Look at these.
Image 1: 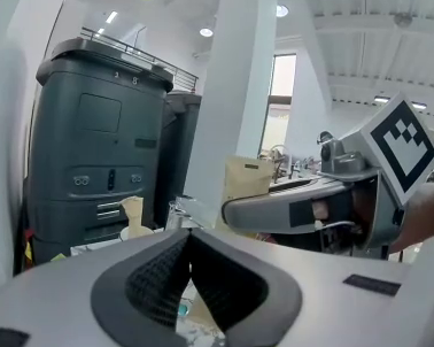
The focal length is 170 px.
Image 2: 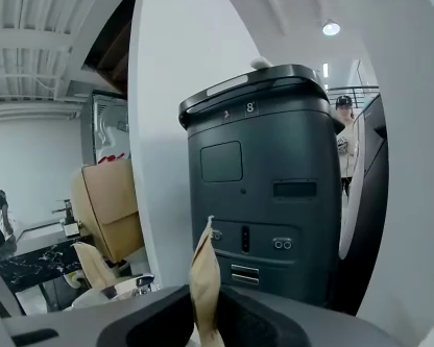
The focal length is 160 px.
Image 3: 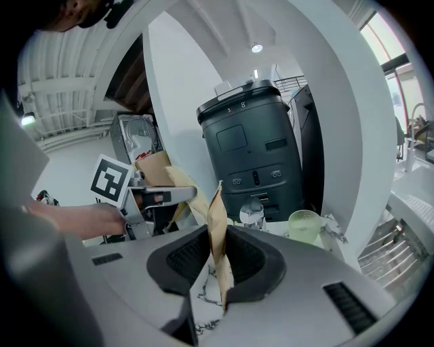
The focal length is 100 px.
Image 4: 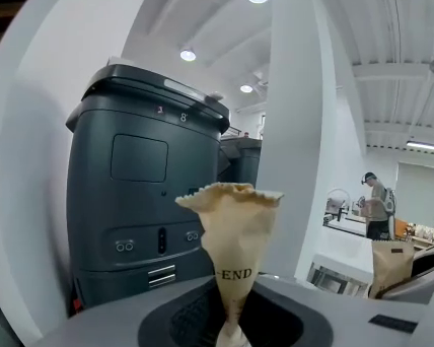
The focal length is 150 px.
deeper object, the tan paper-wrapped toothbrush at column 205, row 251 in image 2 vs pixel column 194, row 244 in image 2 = Pixel column 194, row 244 in image 2
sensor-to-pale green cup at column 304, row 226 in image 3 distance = 199mm
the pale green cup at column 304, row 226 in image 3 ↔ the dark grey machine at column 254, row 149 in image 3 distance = 412mm
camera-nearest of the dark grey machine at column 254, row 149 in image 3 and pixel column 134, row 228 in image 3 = Pixel column 134, row 228 in image 3
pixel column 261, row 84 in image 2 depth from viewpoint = 432mm
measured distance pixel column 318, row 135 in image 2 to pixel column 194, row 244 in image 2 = 597mm
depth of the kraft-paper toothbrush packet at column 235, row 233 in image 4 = 64mm
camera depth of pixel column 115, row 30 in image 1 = 3605mm
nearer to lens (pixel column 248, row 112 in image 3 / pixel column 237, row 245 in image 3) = Pixel column 237, row 245 in image 3
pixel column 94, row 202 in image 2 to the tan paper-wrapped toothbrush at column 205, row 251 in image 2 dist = 672mm
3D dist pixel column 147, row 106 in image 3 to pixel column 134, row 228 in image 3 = 2346mm
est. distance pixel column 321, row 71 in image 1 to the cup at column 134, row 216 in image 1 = 3654mm
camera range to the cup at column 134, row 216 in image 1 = 267mm
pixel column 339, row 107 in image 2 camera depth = 1360mm
